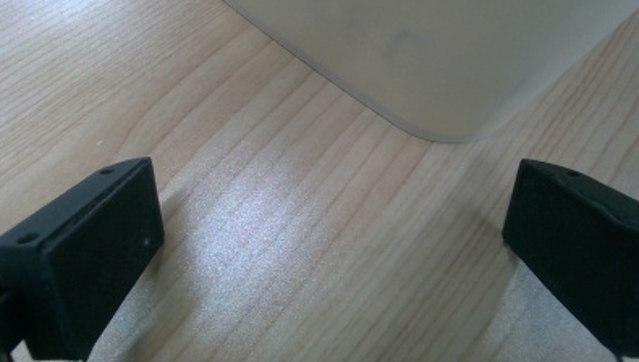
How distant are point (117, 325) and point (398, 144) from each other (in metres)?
0.111

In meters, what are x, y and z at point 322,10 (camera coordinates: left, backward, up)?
(-0.001, -0.125, 0.061)

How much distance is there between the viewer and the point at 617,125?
14.7 cm

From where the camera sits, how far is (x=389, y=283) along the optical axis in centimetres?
11.8

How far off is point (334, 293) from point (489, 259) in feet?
0.182

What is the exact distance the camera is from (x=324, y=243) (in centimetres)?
12.1

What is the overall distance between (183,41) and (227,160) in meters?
0.060

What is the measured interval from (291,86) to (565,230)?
104mm

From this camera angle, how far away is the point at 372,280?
118mm

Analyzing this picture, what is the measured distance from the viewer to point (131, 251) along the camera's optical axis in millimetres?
78

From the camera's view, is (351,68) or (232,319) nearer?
(232,319)

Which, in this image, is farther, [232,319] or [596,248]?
[232,319]

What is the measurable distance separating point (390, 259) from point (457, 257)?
0.92 inches

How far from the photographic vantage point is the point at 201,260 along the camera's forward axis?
116mm

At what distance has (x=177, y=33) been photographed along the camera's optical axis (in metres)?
0.149

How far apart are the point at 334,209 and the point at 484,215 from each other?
55 mm

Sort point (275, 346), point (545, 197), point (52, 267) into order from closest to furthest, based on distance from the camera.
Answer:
point (52, 267), point (545, 197), point (275, 346)

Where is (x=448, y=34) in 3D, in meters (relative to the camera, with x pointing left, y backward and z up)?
(-0.037, -0.101, 0.042)

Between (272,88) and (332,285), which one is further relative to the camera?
(272,88)

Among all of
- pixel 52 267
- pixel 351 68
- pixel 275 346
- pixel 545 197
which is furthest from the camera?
pixel 351 68

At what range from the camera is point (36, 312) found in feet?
0.188

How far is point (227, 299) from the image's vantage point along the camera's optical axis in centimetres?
11.2

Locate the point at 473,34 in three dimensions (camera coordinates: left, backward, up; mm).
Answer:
(-42, -97, 41)
